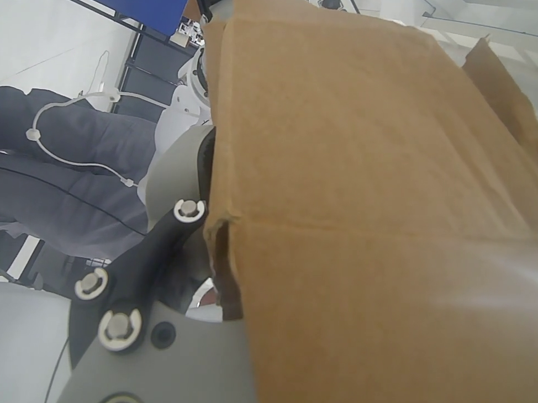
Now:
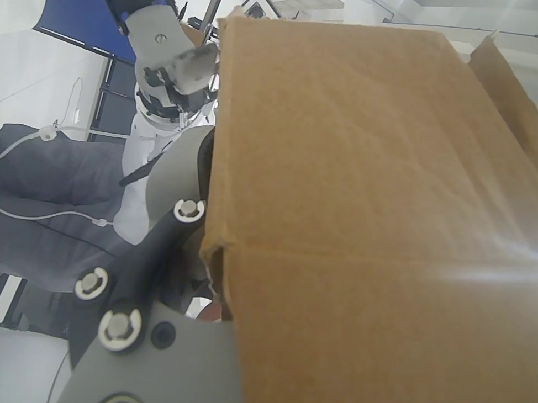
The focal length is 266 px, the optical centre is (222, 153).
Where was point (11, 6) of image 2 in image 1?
out of view
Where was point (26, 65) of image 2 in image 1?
[56, 33]
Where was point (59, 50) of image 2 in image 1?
[88, 21]
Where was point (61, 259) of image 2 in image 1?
[79, 225]
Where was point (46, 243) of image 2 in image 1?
[66, 208]
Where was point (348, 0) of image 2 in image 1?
out of view
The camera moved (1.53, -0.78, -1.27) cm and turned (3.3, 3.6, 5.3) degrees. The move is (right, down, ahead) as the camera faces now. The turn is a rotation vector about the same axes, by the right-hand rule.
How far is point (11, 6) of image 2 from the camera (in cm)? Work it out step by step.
In image 1: out of view, so can't triangulate
Estimated depth ≈ 36.7 cm
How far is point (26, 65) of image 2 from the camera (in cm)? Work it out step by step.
In image 1: (56, 33)
Lens distortion: too large to triangulate
Estimated depth ≈ 188.1 cm
